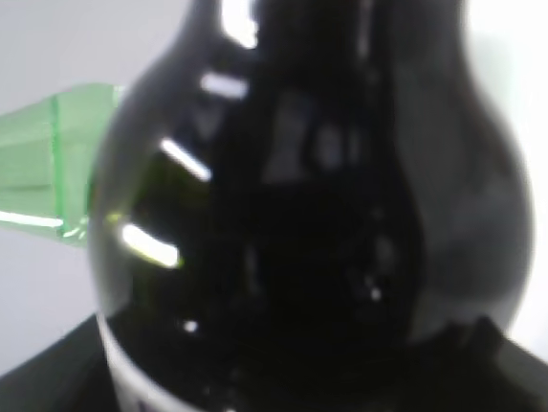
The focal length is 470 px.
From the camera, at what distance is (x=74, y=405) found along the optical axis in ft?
0.231

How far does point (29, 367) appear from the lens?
7.9 cm

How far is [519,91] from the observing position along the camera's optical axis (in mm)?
184

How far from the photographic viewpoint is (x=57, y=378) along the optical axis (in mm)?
74

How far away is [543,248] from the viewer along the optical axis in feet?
0.589

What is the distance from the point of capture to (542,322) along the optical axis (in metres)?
0.183

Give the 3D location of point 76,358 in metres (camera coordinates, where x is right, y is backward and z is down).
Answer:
(-0.033, -0.080, 0.025)

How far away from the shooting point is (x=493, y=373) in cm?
7.8

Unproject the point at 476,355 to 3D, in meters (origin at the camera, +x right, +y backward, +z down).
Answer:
(0.035, -0.083, 0.026)

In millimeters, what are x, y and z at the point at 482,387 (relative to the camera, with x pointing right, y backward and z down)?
(34, -78, 29)

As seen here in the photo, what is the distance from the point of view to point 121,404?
9.1cm

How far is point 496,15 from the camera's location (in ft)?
0.627
